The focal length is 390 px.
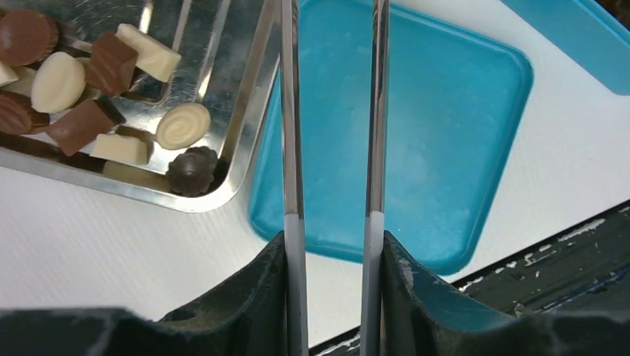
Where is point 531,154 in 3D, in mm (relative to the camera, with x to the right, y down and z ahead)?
(179, -20, 305)

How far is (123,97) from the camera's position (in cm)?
26.2

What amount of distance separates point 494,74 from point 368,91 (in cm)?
10.0

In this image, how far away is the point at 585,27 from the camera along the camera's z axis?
0.242 metres

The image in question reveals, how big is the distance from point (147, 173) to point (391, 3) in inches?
8.09

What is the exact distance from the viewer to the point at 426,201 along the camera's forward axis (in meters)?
0.301

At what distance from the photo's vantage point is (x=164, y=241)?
286 mm

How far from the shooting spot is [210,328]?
0.057 m

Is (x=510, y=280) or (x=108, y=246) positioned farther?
(x=510, y=280)

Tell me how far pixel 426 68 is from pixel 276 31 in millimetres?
110

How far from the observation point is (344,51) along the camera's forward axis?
0.271 m

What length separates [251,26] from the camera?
0.858ft

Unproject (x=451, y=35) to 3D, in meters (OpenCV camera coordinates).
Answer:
(0.100, -0.105, 0.277)

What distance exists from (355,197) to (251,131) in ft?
0.301

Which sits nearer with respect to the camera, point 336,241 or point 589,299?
point 336,241

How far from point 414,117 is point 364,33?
71mm

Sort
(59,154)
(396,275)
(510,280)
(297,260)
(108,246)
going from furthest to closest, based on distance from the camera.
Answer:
(510,280)
(108,246)
(59,154)
(297,260)
(396,275)

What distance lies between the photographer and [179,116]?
257mm

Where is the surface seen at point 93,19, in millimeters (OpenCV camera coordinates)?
(-138, -99, 251)

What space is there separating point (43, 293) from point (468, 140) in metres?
0.334

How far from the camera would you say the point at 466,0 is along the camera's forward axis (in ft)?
0.903

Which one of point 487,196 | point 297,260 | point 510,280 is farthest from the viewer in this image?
point 510,280

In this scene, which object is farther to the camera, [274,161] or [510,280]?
[510,280]
